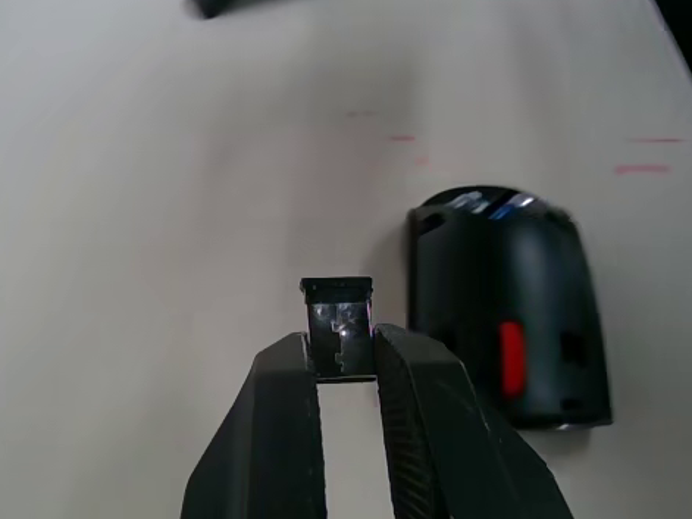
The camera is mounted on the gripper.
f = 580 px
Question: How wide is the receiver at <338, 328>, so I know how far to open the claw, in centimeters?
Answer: 1.1 centimeters

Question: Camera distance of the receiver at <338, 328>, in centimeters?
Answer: 10.1 centimeters

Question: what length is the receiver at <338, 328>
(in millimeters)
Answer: 18 millimeters

